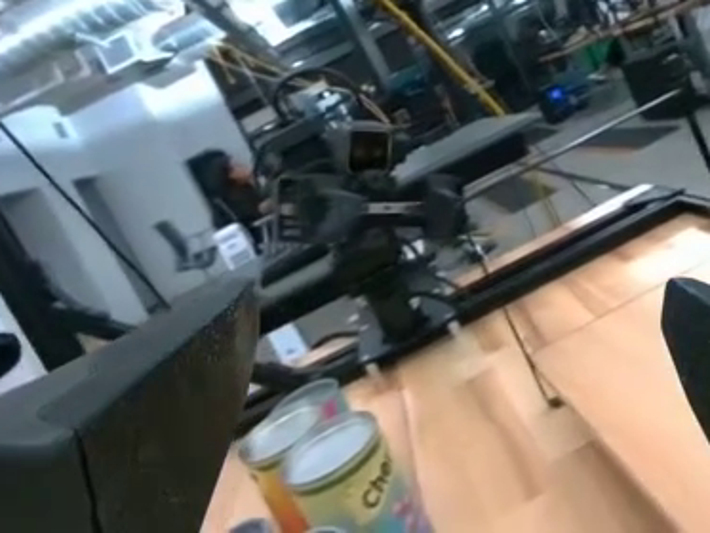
Depth-wise, along the approach, the can @ (343, 476) lies in front of the fingers by 18 centimeters.
Before approaching the can @ (343, 476), the arm must first move 5 centimeters left and 22 centimeters down.
